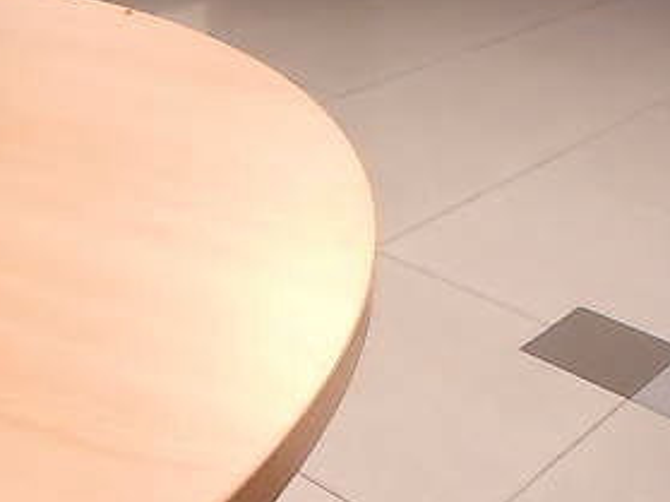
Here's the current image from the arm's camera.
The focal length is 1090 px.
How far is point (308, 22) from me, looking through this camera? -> 3.461 metres or so.
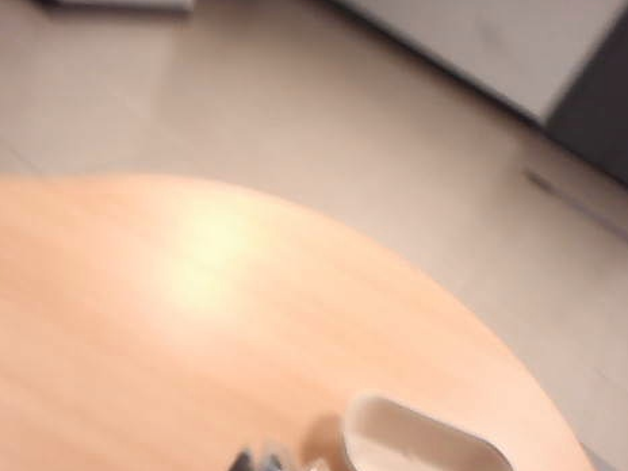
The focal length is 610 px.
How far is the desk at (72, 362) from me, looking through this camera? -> 0.545 metres or so.
